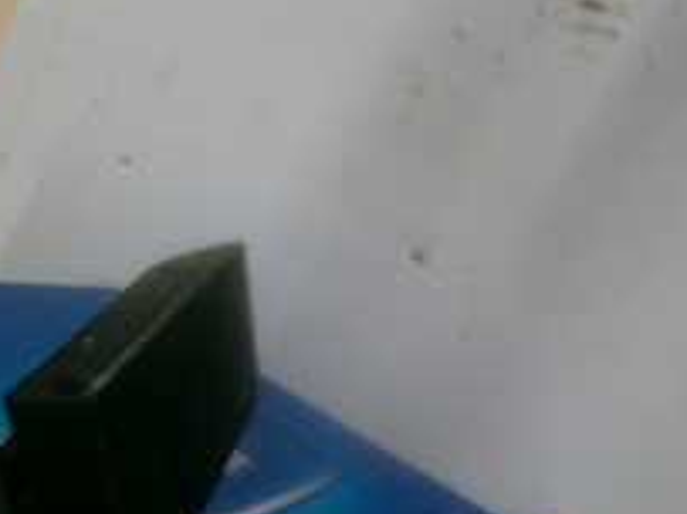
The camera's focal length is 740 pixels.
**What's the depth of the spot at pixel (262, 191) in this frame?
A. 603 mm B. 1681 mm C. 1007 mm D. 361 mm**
D.

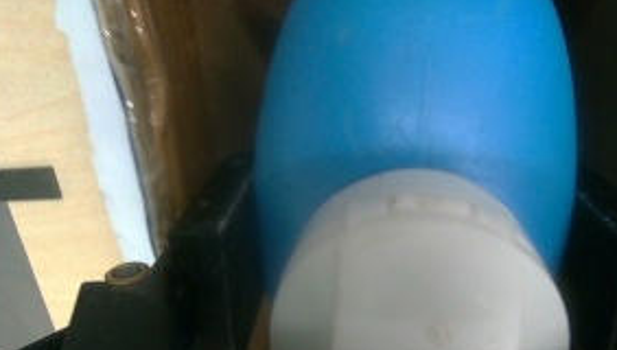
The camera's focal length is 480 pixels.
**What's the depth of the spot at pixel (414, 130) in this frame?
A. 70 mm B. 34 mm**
A.

